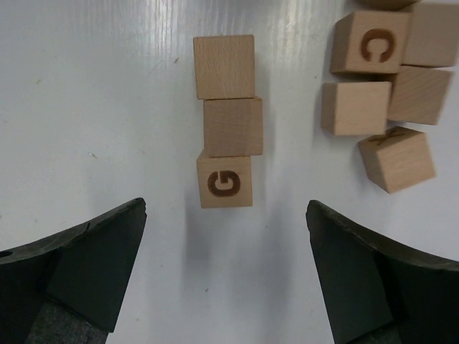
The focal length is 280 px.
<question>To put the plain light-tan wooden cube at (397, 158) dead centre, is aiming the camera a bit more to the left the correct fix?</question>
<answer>no</answer>
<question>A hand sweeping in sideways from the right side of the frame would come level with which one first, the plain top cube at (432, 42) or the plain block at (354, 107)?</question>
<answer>the plain top cube</answer>
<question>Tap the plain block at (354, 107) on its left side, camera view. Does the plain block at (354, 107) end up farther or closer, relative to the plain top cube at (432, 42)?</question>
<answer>closer</answer>
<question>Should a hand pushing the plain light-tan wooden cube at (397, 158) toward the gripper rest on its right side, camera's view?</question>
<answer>yes</answer>
